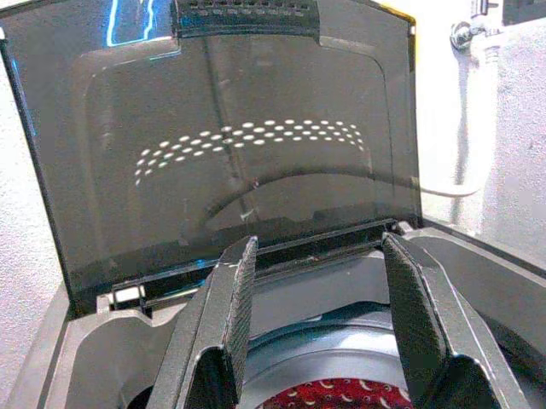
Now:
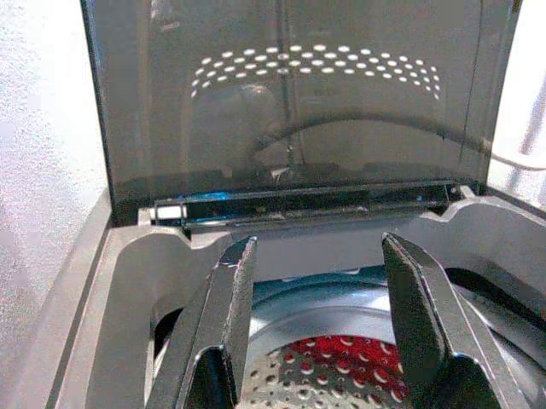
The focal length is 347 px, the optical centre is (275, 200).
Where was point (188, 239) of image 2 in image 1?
[149, 317]
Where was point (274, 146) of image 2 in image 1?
[223, 212]
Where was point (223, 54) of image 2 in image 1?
[160, 145]
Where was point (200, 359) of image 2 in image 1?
on the gripper
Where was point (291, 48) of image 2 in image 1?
[222, 129]
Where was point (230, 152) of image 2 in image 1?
[180, 228]
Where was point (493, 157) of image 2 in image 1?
[423, 191]
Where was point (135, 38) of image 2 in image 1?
[76, 143]
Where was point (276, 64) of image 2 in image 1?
[211, 144]
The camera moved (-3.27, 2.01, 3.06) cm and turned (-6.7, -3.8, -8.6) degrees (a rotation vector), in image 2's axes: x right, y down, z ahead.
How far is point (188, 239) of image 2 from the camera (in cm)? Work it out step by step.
In image 1: (149, 317)
Lens distortion: small
Without the rotation = (149, 317) rotated by (6.7, 3.8, 8.6) degrees = (165, 254)
Shift in x = 165 - 188 = -23 px
Pixels from centre = 165 - 275 = -110 px
Depth = (focal length × move right - pixels from centre × move ahead) / shift = (347 × (-3.27) - (-110) × 3.06) / (-23) = (-1134.69 - (-336.6)) / (-23) = -798.09 / (-23) = 34.7 cm
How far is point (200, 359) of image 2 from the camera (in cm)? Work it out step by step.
In image 1: it moves with the camera, so can't triangulate
Depth by eye ≈ 6.5 cm
